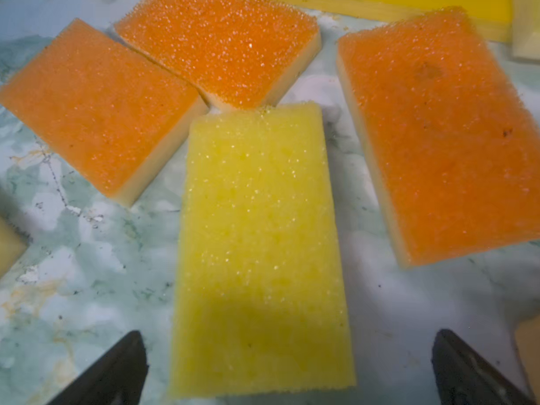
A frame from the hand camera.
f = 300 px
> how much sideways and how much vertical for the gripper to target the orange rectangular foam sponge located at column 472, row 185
right by 3.2 in; up by 1.2 in
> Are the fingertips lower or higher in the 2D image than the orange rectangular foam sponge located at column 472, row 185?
lower
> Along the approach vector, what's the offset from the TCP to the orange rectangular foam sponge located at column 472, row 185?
1.9 in
